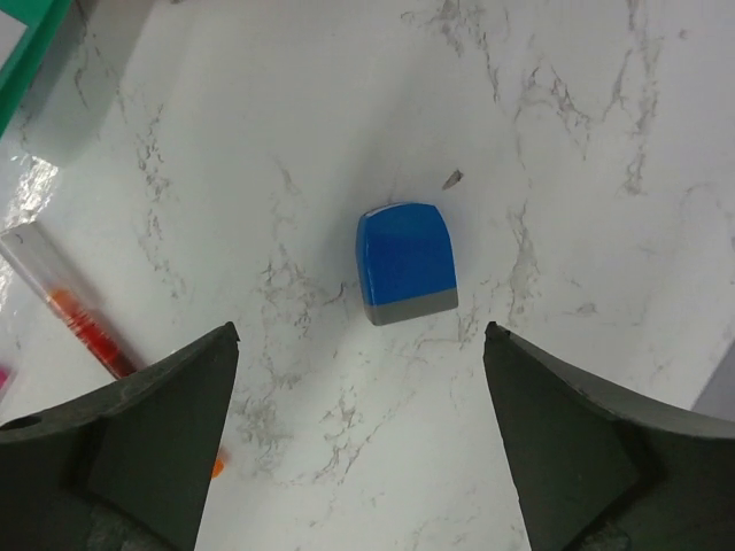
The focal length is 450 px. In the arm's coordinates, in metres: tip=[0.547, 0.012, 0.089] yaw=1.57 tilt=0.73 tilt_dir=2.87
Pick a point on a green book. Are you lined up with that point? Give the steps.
Green book: pixel (29, 22)
Where the gripper would land if it went straight down: (325, 294)
Offset right in the image ≈ -0.098 m
Offset up in the image ≈ 0.102 m
Image right, in the arm's axes = (cos(yaw), sin(yaw)) = (cos(1.57), sin(1.57)) = (0.001, 1.000)
Image up, in the arm's axes = (-sin(yaw), cos(yaw)) = (-1.000, 0.001)
Move = offset right × image right + offset up × image up = -0.098 × (0.001, 1.000) + 0.102 × (-1.000, 0.001) = (-0.102, -0.098) m
Target = tip + move = (0.547, 0.012) + (-0.102, -0.098) = (0.445, -0.086) m
Length of the move = √((-0.102)² + (-0.098)²) = 0.141 m
Lined up (within 0.02 m)? 0.141 ≥ 0.02, so no
